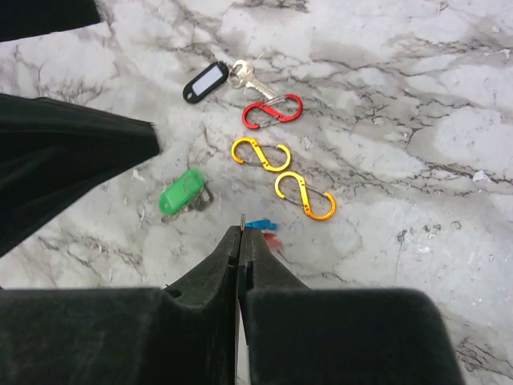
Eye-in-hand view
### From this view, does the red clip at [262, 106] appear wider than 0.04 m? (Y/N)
N

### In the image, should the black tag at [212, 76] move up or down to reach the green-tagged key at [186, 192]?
Down

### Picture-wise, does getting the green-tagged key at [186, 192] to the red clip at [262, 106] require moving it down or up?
Up

